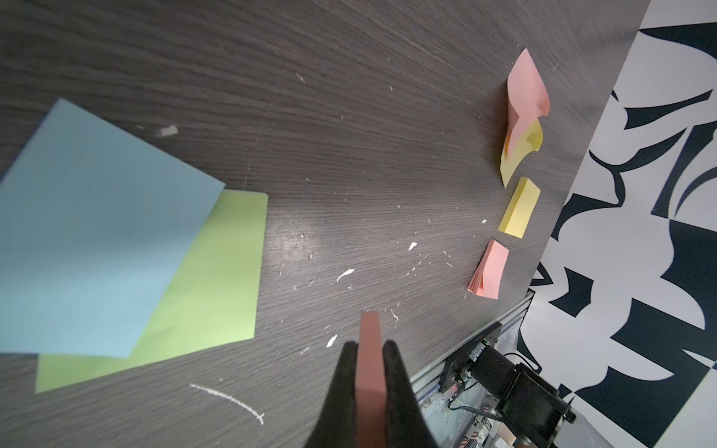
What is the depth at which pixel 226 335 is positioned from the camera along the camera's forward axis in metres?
0.129

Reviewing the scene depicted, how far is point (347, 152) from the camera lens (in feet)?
0.504

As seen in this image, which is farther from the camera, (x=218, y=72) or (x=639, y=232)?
(x=639, y=232)

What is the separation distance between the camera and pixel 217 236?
11.6 centimetres

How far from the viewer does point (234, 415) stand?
0.550 feet

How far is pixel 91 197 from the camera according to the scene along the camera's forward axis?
0.083 m

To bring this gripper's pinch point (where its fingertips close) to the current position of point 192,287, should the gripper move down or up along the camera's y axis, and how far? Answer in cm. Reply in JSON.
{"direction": "up", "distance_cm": 2.0}

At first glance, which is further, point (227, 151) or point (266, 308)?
point (266, 308)

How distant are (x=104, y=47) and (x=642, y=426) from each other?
0.940m

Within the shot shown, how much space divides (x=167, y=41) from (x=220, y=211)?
6.2 centimetres

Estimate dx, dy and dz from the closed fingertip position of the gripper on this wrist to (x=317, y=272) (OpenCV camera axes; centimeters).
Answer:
(-3.3, -1.4, 7.7)

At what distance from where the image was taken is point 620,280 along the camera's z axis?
553 millimetres

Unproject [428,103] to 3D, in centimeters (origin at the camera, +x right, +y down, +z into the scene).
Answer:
(4.7, -7.7, 18.4)

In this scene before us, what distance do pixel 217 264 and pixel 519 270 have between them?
550 millimetres

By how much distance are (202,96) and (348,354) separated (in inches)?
4.29

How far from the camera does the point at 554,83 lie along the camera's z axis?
1.030 ft

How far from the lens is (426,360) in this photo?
357 mm

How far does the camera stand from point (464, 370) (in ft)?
1.477

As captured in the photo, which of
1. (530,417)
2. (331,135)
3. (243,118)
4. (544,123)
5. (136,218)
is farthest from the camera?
(530,417)

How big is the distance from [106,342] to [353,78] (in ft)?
0.504

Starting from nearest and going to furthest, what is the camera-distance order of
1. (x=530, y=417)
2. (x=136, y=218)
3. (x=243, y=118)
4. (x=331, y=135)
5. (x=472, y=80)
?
1. (x=136, y=218)
2. (x=243, y=118)
3. (x=331, y=135)
4. (x=472, y=80)
5. (x=530, y=417)

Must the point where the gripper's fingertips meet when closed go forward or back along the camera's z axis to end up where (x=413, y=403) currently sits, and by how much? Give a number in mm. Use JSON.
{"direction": "back", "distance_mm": 29}

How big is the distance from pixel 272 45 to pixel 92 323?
12.3 cm

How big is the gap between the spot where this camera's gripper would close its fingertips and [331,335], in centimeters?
11.9

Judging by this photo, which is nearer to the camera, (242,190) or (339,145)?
(242,190)

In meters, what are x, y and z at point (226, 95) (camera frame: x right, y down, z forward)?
(-0.059, -0.048, 0.106)

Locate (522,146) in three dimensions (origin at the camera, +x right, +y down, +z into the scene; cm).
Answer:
(18.9, -7.8, 30.2)
